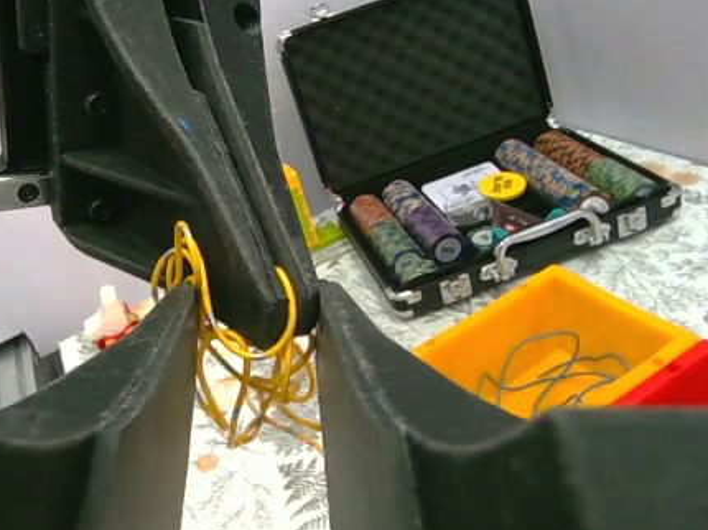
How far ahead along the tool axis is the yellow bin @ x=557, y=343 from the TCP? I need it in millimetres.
168 millimetres
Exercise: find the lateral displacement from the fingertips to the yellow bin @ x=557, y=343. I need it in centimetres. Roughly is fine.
right by 23 centimetres
